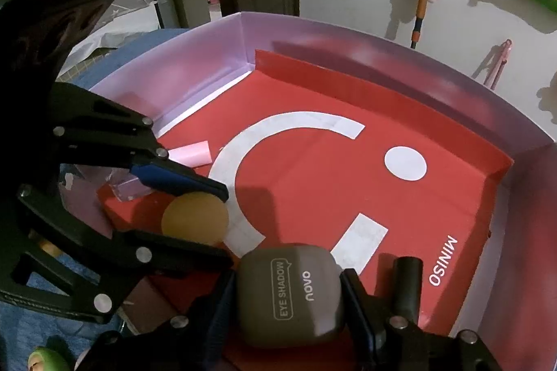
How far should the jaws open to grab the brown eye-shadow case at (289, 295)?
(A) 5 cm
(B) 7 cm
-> (A)
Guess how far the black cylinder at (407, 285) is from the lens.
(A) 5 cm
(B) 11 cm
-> (B)
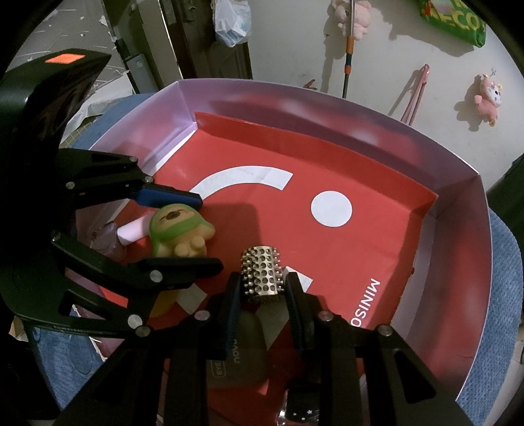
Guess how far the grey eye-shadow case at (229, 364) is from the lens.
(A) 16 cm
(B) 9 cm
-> (B)
